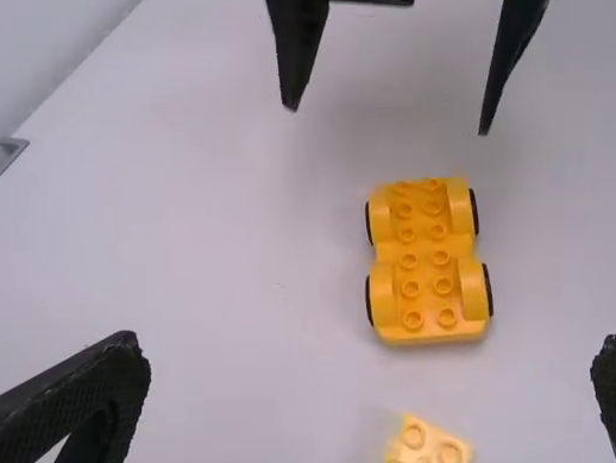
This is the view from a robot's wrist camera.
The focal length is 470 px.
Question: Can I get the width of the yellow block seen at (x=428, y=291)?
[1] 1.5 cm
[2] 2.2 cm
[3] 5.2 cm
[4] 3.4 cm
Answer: 3

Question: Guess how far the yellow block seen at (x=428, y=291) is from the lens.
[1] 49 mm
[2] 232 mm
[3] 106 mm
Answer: 2

